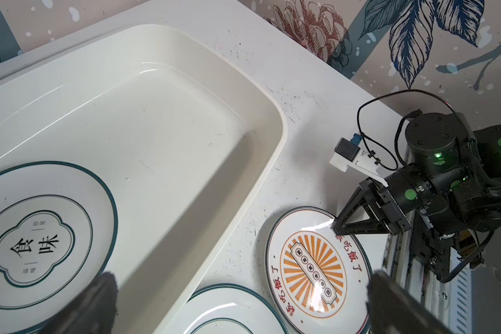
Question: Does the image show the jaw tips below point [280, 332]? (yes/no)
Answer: no

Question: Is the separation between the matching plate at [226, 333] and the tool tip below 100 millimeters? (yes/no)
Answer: no

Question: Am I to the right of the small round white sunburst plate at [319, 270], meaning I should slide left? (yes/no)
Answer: no

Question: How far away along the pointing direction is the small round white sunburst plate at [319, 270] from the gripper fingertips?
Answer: 210 millimeters

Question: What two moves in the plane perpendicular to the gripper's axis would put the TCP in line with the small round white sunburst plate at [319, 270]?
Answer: right by 124 millimeters / down by 270 millimeters

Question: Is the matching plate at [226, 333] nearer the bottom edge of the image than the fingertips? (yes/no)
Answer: yes

